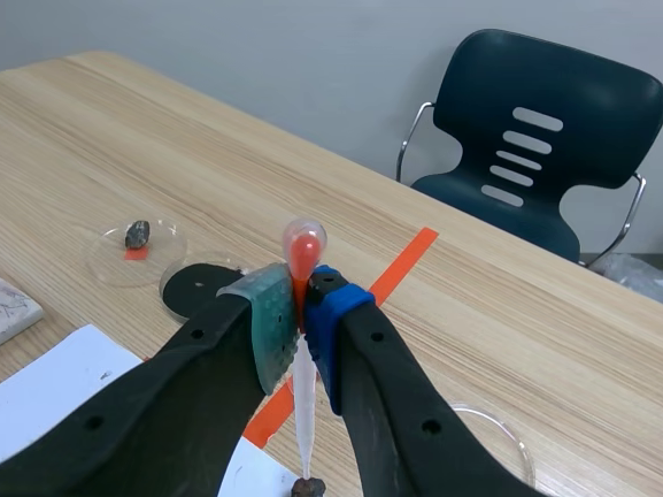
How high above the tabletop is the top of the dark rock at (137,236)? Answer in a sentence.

Its top is 25 mm up.

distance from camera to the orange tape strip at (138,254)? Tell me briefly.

Approximately 441 mm.

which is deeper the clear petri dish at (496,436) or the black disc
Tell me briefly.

The black disc.

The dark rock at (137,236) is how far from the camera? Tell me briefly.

Around 435 mm.

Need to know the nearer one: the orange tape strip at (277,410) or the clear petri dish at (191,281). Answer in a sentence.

Pretty sure it's the orange tape strip.

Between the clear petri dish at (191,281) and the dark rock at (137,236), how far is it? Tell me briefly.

Looks like 72 mm.

